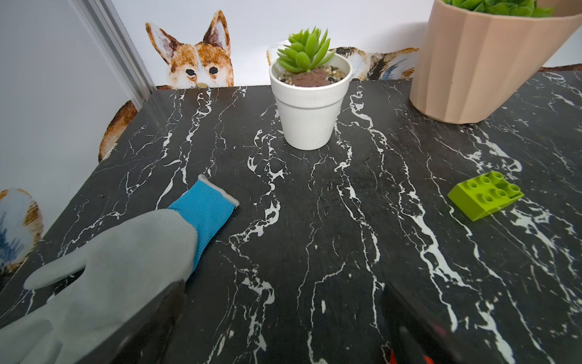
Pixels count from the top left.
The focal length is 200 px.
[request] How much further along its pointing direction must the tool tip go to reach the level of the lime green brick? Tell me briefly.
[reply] 0.102 metres in the pointing direction.
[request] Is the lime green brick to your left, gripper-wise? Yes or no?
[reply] no
